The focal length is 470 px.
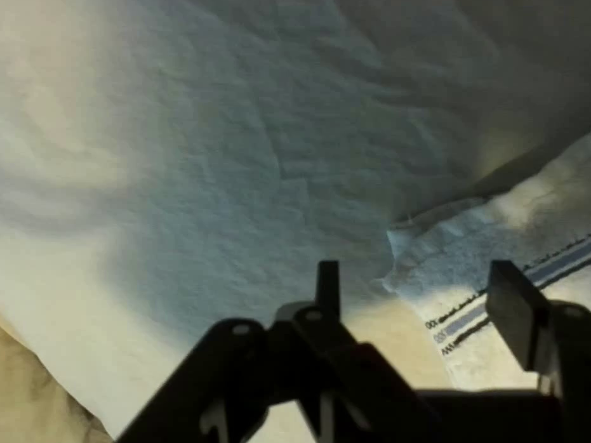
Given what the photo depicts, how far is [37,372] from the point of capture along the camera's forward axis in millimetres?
295

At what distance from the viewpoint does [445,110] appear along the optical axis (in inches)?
6.15

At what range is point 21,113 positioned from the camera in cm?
17.7

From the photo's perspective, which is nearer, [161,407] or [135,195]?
[161,407]

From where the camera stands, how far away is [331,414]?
10.2 cm

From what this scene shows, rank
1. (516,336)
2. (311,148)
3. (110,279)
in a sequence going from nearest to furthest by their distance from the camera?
(516,336) → (311,148) → (110,279)

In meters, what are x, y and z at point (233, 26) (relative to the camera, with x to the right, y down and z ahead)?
(-0.019, -0.061, 0.150)

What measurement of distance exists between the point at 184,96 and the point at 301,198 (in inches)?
2.09

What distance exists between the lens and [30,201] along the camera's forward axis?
0.643ft

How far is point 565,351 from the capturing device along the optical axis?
95 mm

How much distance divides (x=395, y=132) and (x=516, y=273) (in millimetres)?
62

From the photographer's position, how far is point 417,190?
0.17 metres

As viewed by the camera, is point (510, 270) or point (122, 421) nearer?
point (510, 270)

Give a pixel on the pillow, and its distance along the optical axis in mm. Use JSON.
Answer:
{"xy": [209, 179], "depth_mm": 174}

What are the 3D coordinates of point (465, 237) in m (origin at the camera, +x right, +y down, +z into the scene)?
(0.065, 0.006, 0.172)

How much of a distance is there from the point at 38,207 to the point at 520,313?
185 mm

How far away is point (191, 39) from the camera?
153mm

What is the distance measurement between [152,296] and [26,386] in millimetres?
146
